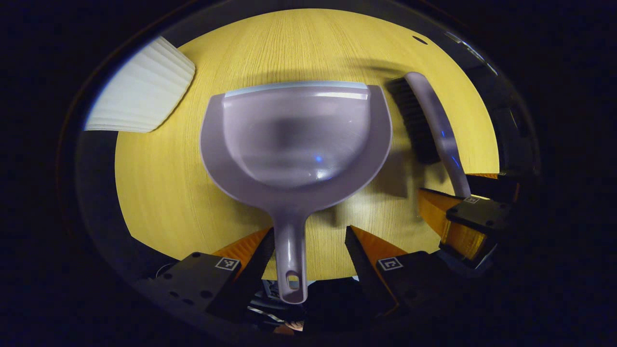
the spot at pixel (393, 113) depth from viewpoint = 0.149 m
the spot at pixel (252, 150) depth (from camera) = 0.144 m
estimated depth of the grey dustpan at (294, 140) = 0.145 m
